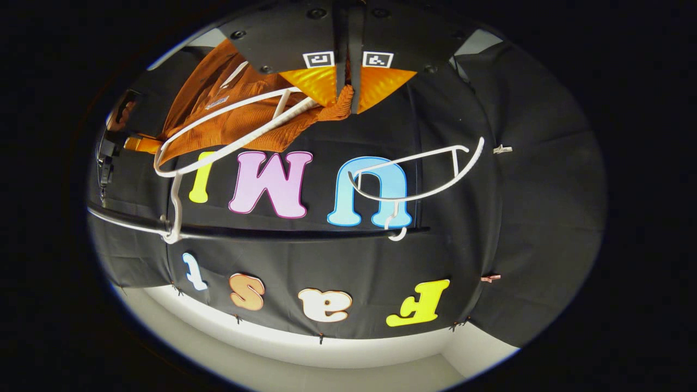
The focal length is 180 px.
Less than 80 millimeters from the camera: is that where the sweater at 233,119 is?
no
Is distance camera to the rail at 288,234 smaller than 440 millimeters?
yes
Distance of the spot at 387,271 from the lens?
673 millimeters
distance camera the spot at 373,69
71 millimeters
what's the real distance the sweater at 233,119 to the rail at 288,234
184 millimeters
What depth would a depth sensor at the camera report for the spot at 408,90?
542 millimeters
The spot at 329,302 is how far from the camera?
657 millimeters
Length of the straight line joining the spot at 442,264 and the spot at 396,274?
233 millimeters
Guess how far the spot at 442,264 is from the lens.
668 millimeters
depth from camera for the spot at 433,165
691 millimeters
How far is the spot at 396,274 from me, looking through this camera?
671 millimeters
